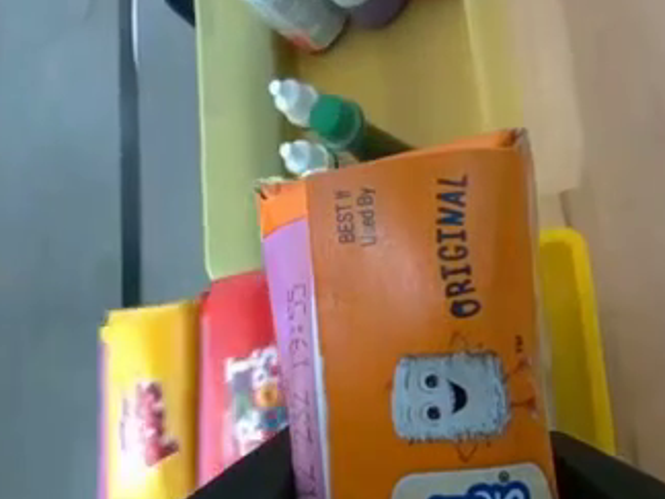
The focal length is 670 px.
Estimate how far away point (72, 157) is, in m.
1.902
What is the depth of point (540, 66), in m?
0.279
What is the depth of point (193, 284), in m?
1.567
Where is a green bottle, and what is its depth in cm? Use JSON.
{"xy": [339, 124], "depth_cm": 25.2}
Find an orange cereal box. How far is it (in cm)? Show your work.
Position in the image: (397, 233)
Endpoints: (292, 430), (543, 403)
Span in the image = sqrt((543 - 292)**2 + (430 - 403)**2) = 252 px
Physical span ~ 3.2 cm
Distance = focal length * physical span / span in the image = 670 * 3.2 / 252 = 8.5 cm
